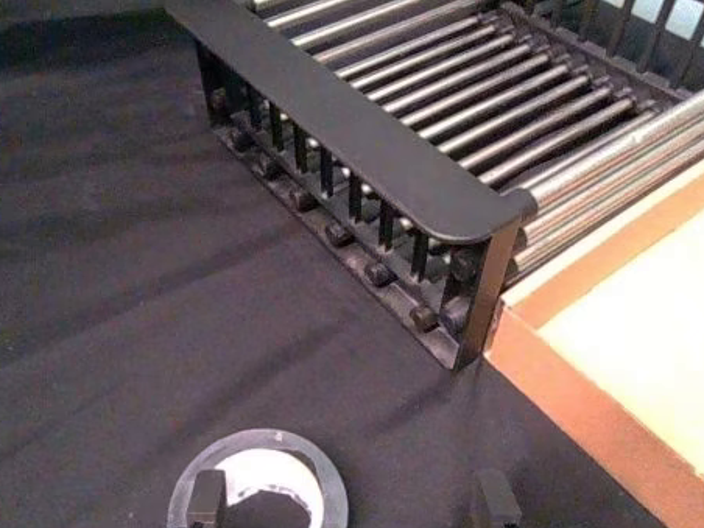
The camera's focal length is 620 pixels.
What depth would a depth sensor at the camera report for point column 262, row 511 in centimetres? 22.1
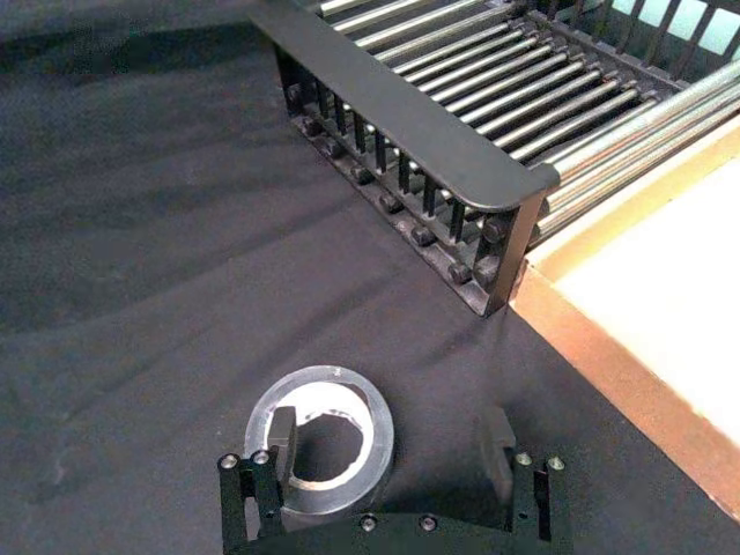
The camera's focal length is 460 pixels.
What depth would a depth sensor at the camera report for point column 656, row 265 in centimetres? 24.7
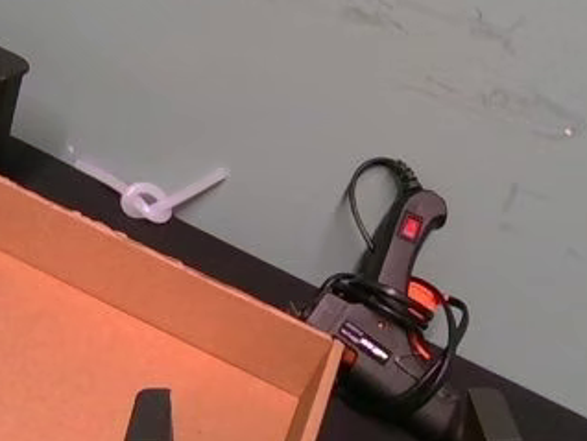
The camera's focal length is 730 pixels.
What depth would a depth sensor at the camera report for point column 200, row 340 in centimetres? 35.8
